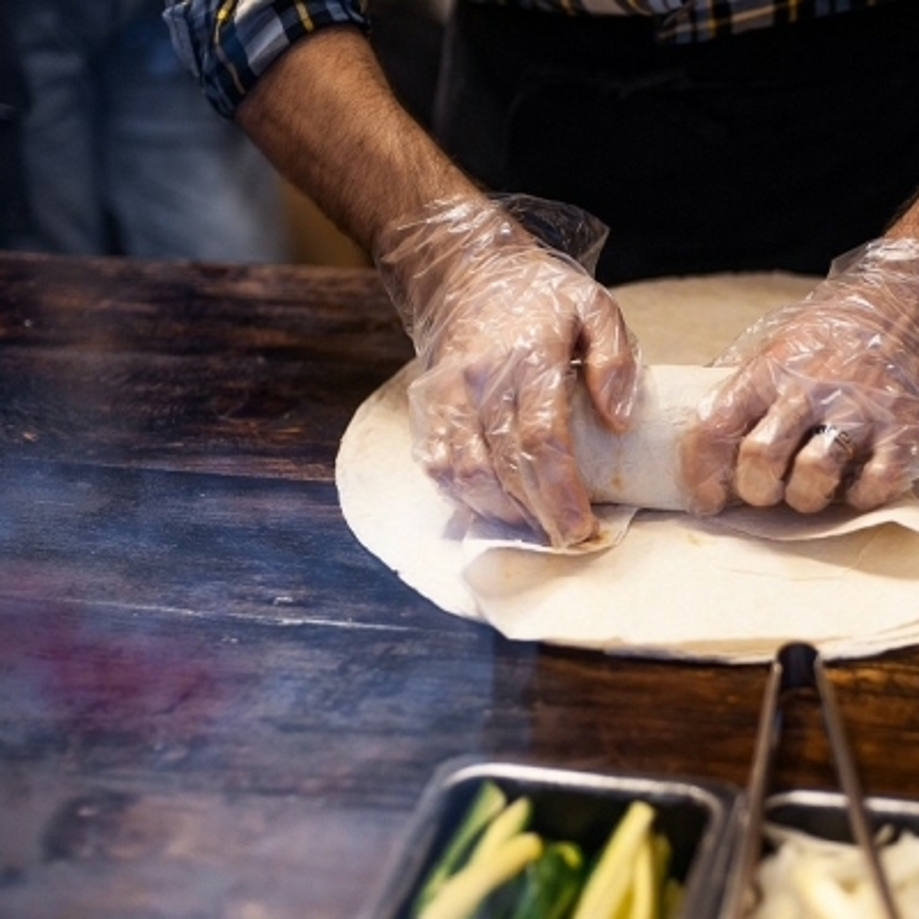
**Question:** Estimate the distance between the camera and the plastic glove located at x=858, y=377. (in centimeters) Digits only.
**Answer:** 111.0

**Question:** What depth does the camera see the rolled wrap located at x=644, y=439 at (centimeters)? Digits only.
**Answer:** 112.1

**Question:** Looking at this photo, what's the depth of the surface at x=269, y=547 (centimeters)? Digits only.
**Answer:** 113.0

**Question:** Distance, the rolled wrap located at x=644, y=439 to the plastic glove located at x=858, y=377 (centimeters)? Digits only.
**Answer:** 10.3

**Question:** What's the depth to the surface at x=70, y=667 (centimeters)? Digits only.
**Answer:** 104.7

